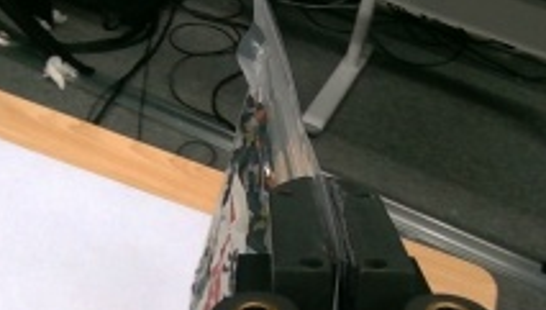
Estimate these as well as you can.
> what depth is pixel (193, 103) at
Pixel (193, 103) sits about 159 cm away.
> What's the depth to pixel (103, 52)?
It's roughly 171 cm from the lens.
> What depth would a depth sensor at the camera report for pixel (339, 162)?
Depth: 149 cm.
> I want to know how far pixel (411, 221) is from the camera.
That's 137 cm.
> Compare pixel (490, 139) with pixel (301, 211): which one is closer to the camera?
Pixel (301, 211) is in front.
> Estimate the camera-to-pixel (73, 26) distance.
Looks like 177 cm.
